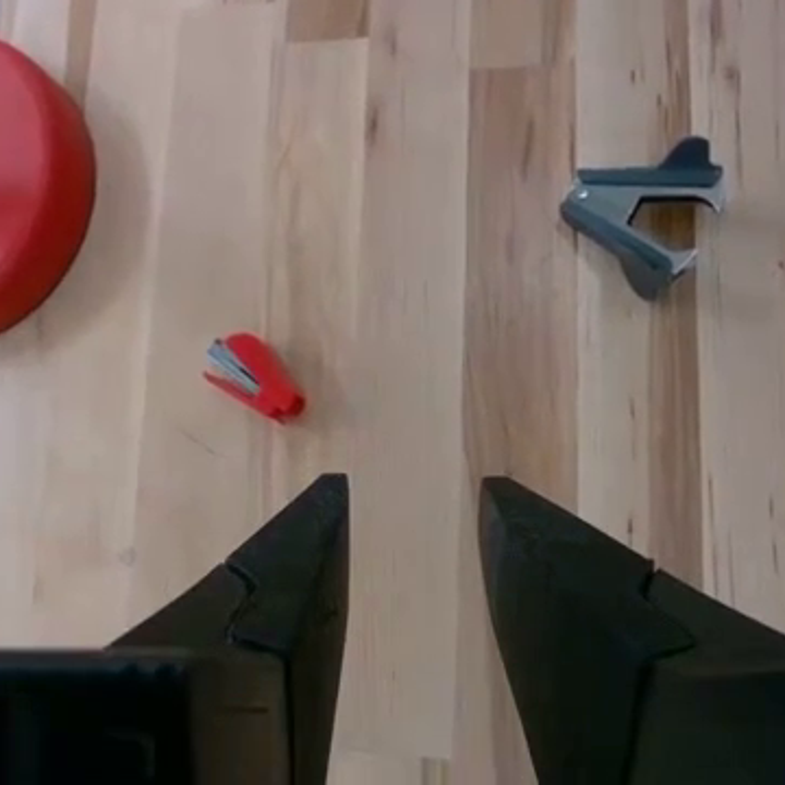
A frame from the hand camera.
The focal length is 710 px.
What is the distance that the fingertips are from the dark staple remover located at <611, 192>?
20.7cm
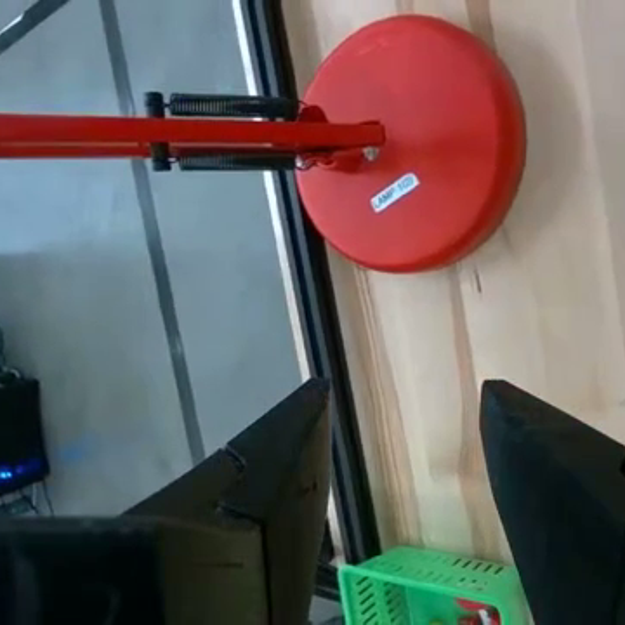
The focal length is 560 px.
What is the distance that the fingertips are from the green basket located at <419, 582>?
26.1cm
